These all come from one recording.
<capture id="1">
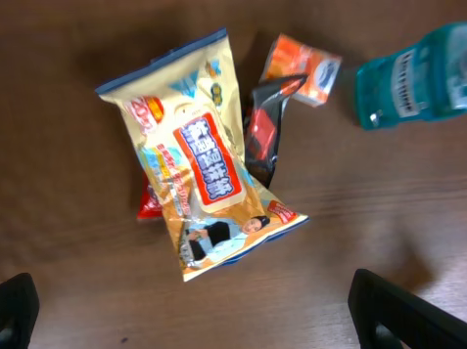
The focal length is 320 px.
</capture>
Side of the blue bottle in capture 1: right.
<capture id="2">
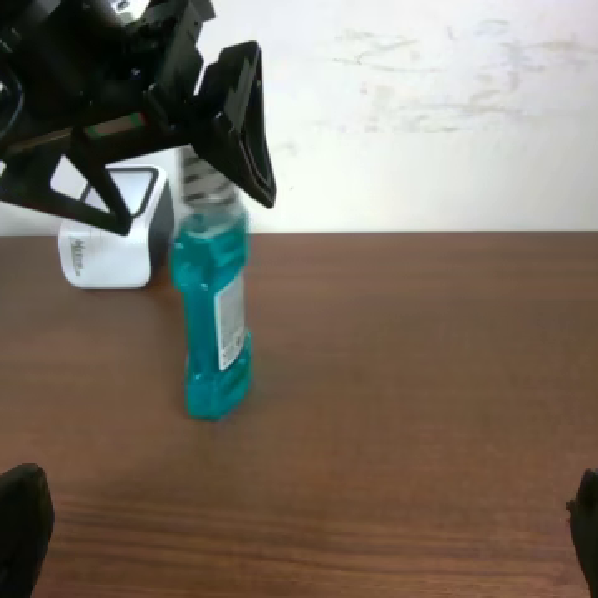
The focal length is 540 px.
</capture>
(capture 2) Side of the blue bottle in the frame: left.
